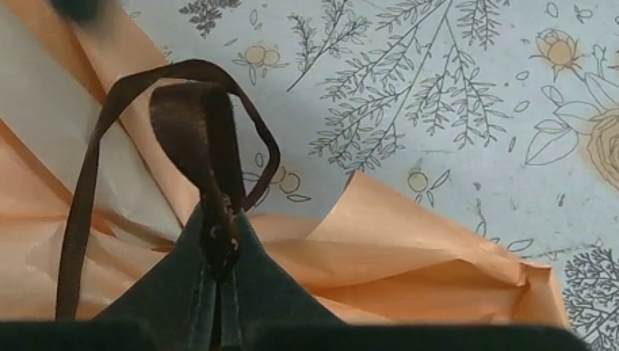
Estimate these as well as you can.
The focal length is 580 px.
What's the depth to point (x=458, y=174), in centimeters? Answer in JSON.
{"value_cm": 24.6}

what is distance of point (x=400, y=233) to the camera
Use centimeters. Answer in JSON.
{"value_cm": 15.3}

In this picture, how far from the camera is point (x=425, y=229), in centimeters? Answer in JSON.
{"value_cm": 15.5}

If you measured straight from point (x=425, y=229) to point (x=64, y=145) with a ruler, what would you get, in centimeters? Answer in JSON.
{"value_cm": 11.8}

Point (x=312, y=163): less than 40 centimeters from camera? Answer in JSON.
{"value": true}

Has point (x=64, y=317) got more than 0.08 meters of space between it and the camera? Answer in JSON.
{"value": true}

